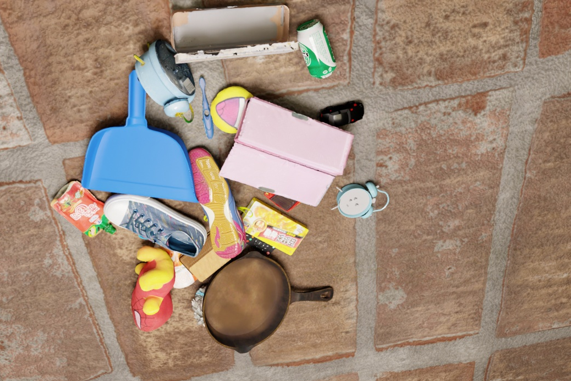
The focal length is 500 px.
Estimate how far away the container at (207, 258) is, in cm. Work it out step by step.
Edge pixels: (180, 261), (210, 237)
Physical size ≈ 8.7 cm
Size in the image = √((210 − 180)² + (261 − 237)²) = 38 px
Distance from the camera = focal length × physical size ÷ size in the image = 500 × 8.7 ÷ 38 = 114.5 cm
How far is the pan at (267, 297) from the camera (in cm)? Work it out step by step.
Edge pixels: (231, 348), (330, 286)
Physical size ≈ 28.0 cm
Size in the image = √((330 − 231)² + (348 − 286)²) = 117 px
Distance from the camera = focal length × physical size ÷ size in the image = 500 × 28.0 ÷ 117 = 119.7 cm
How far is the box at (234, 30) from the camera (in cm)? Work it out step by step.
Edge pixels: (171, 36), (289, 24)
Physical size ≈ 21.1 cm
Size in the image = √((289 − 171)² + (36 − 24)²) = 119 px
Distance from the camera = focal length × physical size ÷ size in the image = 500 × 21.1 ÷ 119 = 88.7 cm
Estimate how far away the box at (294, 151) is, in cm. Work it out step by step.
Edge pixels: (235, 134), (342, 174)
Physical size ≈ 22.4 cm
Size in the image = √((342 − 235)² + (174 − 134)²) = 114 px
Distance from the camera = focal length × physical size ÷ size in the image = 500 × 22.4 ÷ 114 = 98.2 cm
